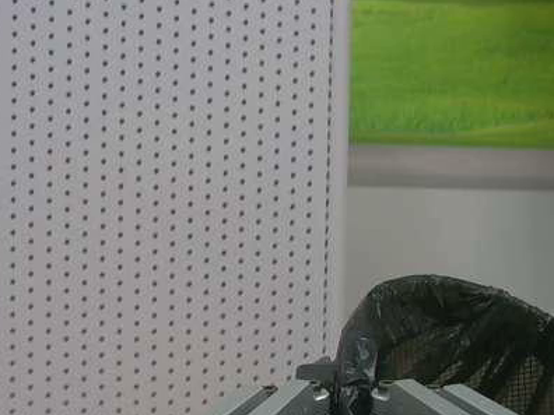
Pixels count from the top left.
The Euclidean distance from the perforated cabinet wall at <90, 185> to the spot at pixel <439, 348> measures 0.402 m.
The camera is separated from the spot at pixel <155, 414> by 0.549 m.
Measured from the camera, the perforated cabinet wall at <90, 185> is 0.558 m away.
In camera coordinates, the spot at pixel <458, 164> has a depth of 1.104 m.
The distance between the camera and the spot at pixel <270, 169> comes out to 0.565 m.
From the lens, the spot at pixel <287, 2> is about 0.572 m away.
